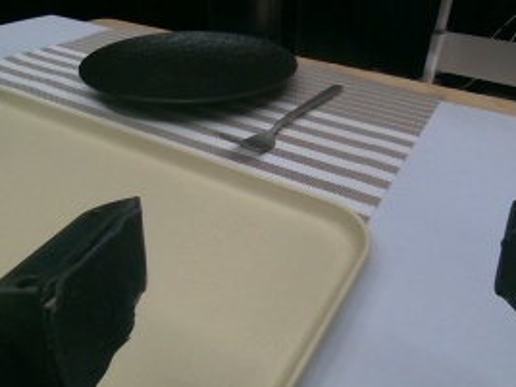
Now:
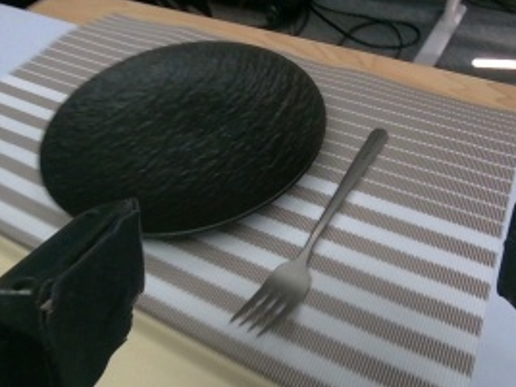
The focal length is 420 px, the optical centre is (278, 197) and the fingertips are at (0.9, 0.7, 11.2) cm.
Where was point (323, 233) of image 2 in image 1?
[285, 125]
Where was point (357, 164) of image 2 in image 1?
[316, 99]
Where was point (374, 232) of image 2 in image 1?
[323, 127]
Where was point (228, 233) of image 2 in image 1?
[213, 121]
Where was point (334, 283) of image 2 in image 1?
[290, 147]
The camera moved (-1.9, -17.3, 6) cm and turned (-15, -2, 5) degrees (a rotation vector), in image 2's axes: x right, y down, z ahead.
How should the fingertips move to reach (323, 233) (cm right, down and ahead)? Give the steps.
Same point in image 1: (285, 125)
Lens distortion: small
Corrected for the turn = (285, 125) rotated by (15, 2, -5) degrees = (289, 3)
Parallax in y = 3 - 233 = -230 px
Pixels from centre = 3 - 197 = -194 px
Depth = (focal length × move down - pixels from centre × move ahead) / parallax = (420 × (-17.3) - (-194) × 6) / (-230) = (-7266 - (-1164)) / (-230) = -6102 / (-230) = 26.5 cm
Right of the camera = (x - centre x) × depth / focal length = (323 - 278) × 26.5 / 420 = 2.8 cm
Down from the camera = (y - centre y) × depth / focal length = (233 - 197) × 26.5 / 420 = 2.3 cm
From the fingertips = (right, down, depth) - fingertips = (2.8, 2.3, 26.5) - (0.9, 0.7, 11.2) = (1.9, 1.6, 15.3) cm
Between the fingers? no
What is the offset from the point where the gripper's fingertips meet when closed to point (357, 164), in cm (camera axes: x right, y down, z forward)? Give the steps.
Same point in image 1: (316, 99)
Lens distortion: small
Corrected for the turn = (316, 99) rotated by (15, 2, -5) degrees = (321, -32)
Parallax in y = -32 - 164 = -196 px
Pixels from centre = -32 - 197 = -229 px
Depth = (focal length × move down - pixels from centre × move ahead) / parallax = (420 × (-17.3) - (-229) × 6) / (-196) = (-7266 - (-1374)) / (-196) = -5892 / (-196) = 30.1 cm
Right of the camera = (x - centre x) × depth / focal length = (357 - 278) × 30.1 / 420 = 5.7 cm
Down from the camera = (y - centre y) × depth / focal length = (164 - 197) × 30.1 / 420 = -2.4 cm
From the fingertips = (right, down, depth) - fingertips = (5.7, -2.4, 30.1) - (0.9, 0.7, 11.2) = (4.8, -3.1, 18.9) cm
Between the fingers? no
